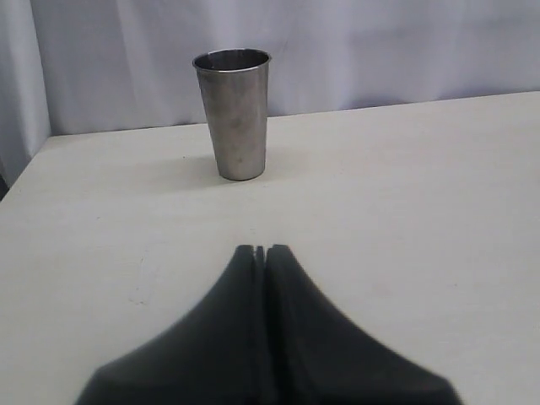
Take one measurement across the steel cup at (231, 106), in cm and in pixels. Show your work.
Actual size ≈ 16.0 cm
Edges: (231, 50), (231, 180)
Size in the image = 180 - 50 = 130 px
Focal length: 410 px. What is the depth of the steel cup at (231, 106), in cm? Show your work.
Depth = focal length × actual size / size in the image = 410 × 16.0 / 130 = 50.5 cm
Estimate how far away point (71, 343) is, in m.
0.326
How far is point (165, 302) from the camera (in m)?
0.356
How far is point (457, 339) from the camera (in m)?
0.309
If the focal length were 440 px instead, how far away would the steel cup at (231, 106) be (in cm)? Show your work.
Depth = focal length × actual size / size in the image = 440 × 16.0 / 130 = 54.2 cm
